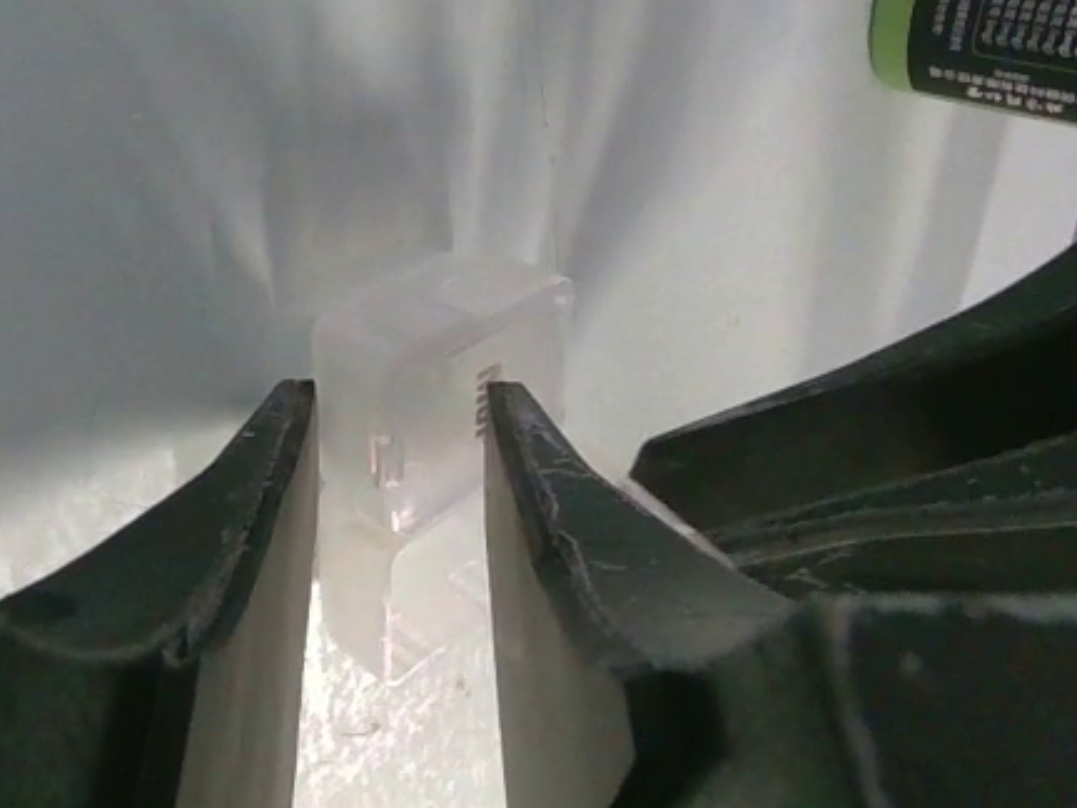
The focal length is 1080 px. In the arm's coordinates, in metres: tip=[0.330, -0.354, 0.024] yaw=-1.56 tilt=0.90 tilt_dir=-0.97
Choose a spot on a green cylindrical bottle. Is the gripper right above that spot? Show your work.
Green cylindrical bottle: pixel (1058, 11)
Spot straight below the gripper: (404, 410)
Offset right in the image ~ 0.179 m
Offset up in the image ~ 0.034 m
Image right, in the arm's axes = (cos(yaw), sin(yaw)) = (cos(-1.56), sin(-1.56)) = (0.011, -1.000)
Image up, in the arm's axes = (-sin(yaw), cos(yaw)) = (1.000, 0.011)
Move = offset right * image right + offset up * image up = 0.179 * (0.011, -1.000) + 0.034 * (1.000, 0.011) = (0.036, -0.179) m
Target = tip + move = (0.330, -0.354) + (0.036, -0.179) = (0.366, -0.533) m
Length of the move = sqrt(0.036**2 + (-0.179)**2) = 0.183 m
Lined up (within 0.02 m)? 0.183 >= 0.02, so no
